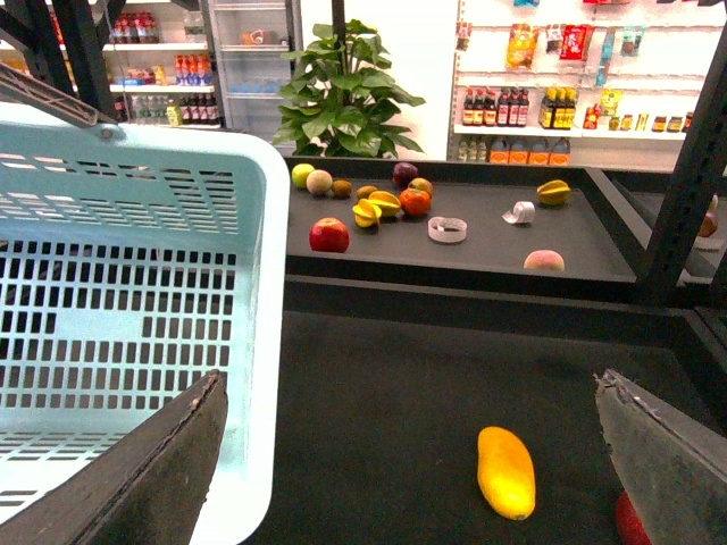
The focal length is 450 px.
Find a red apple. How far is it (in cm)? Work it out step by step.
Location: (331, 235)
Edge pixels: (309, 235), (349, 235)
Apparent size = 349 - 309 = 40 px
Actual size ≈ 9.2 cm
Depth = focal length · actual size / apparent size = 450 · 9.2 / 40 = 103.5 cm
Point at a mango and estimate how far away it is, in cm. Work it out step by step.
Location: (506, 470)
Edge pixels: (506, 429), (506, 518)
Apparent size = 518 - 429 = 89 px
Actual size ≈ 10.6 cm
Depth = focal length · actual size / apparent size = 450 · 10.6 / 89 = 53.6 cm
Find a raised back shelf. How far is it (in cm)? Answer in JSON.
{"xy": [477, 243], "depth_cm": 112.1}
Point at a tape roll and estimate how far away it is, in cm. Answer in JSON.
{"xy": [449, 231], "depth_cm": 114.9}
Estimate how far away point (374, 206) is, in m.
1.220
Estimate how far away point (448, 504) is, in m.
0.531
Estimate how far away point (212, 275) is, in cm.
48.0
